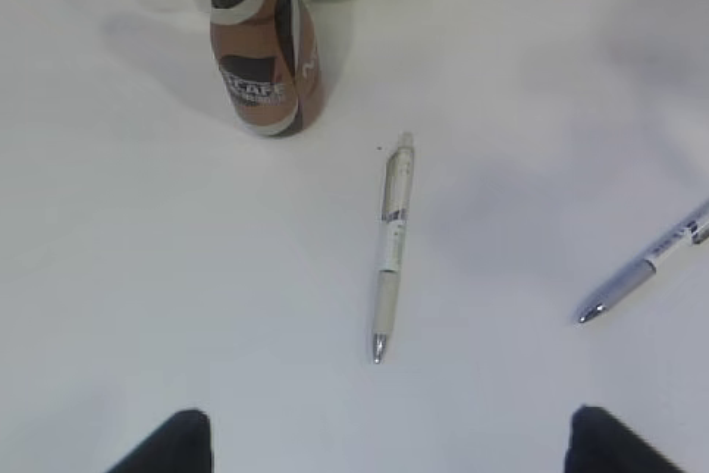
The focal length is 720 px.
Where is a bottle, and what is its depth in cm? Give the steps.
Location: (264, 47)
Endpoints: (211, 43), (313, 28)
Apparent span = sqrt((313 - 211)^2 + (43 - 28)^2) = 103 px
Physical span ≈ 5.6 cm
Depth = focal length * physical span / apparent span = 720 * 5.6 / 103 = 39.1 cm
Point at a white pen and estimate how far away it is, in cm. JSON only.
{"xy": [398, 179], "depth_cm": 44.3}
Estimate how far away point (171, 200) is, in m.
0.448
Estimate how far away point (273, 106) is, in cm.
42.1
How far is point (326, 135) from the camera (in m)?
0.461
